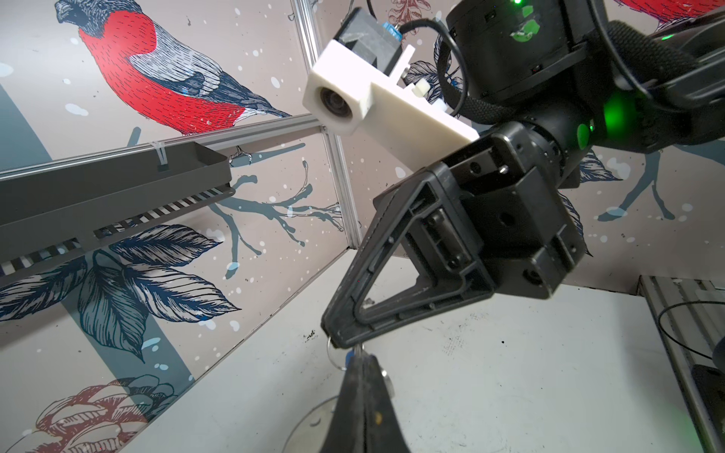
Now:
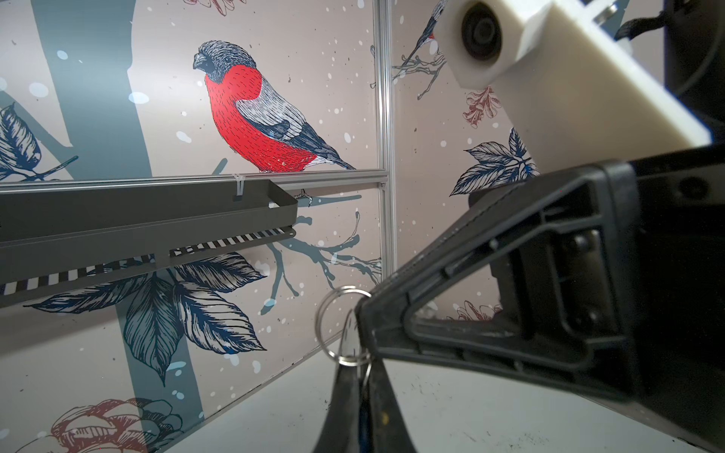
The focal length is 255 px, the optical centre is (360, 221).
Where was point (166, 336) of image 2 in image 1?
[130, 318]
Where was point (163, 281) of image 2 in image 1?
[107, 268]
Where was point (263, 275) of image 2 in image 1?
[218, 242]
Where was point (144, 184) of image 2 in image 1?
[44, 170]
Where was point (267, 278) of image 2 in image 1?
[223, 244]
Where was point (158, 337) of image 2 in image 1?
[122, 321]
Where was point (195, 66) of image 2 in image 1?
[60, 18]
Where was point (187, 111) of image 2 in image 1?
[70, 78]
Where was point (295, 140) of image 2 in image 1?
[215, 94]
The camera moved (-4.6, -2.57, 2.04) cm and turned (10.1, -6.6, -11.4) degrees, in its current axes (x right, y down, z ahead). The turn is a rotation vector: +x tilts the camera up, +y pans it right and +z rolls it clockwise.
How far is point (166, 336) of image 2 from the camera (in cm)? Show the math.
In image 1: (130, 318)
Lens distortion: small, but non-square pixels can throw off triangulation
Depth ≈ 46.1 cm
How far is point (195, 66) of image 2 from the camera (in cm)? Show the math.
In image 1: (60, 18)
Lens distortion: small, but non-square pixels can throw off triangulation
Depth ≈ 46.3 cm
